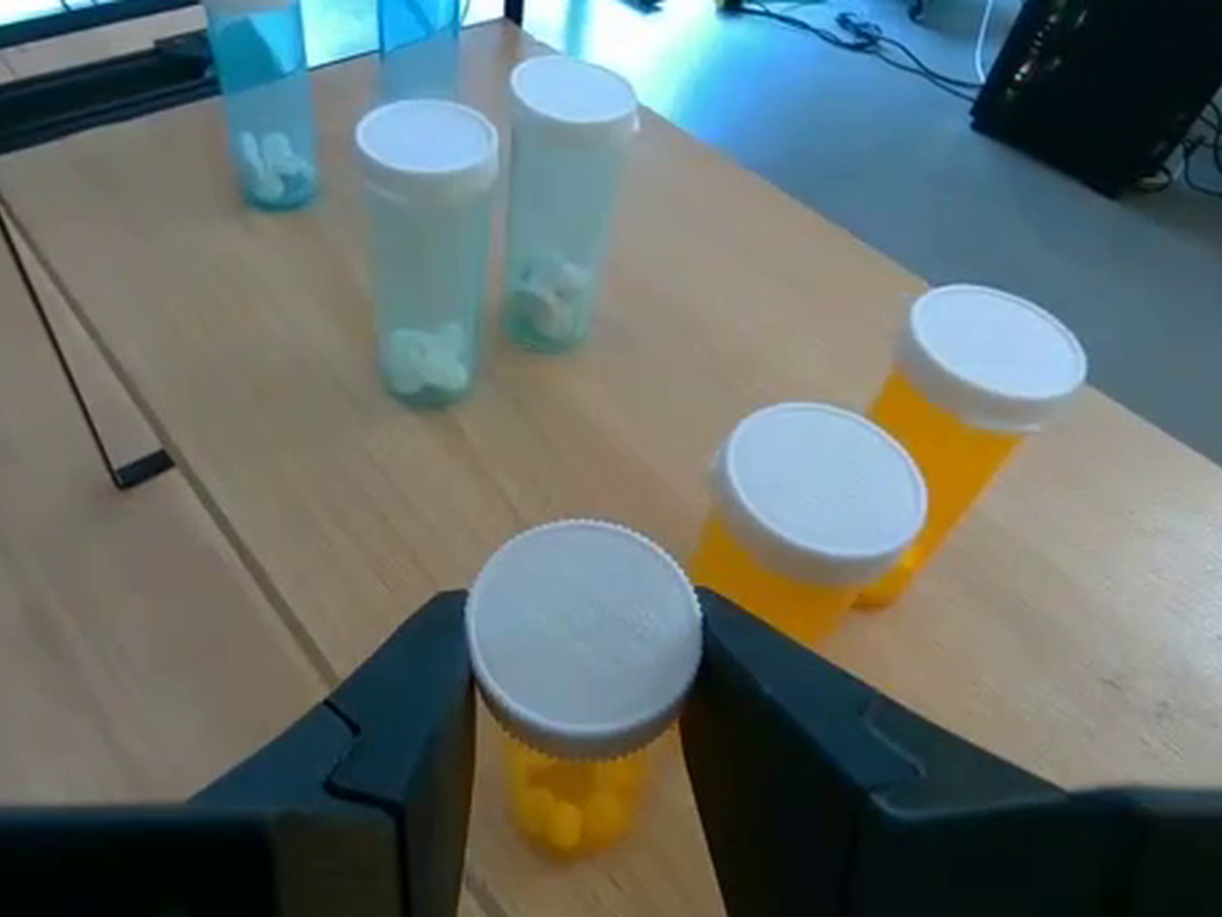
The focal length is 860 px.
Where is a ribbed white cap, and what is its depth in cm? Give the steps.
Position in the image: (820, 499)
Endpoints: (729, 436), (901, 551)
Span in pixels = sqrt((901 - 729)^2 + (551 - 436)^2) = 207 px
True span ≈ 2.5 cm
Depth = focal length * true span / span in pixels = 860 * 2.5 / 207 = 10.4 cm
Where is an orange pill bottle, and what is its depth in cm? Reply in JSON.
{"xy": [992, 367], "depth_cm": 12.6}
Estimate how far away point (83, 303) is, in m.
0.213
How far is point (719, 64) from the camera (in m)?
2.533
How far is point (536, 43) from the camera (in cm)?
32.1
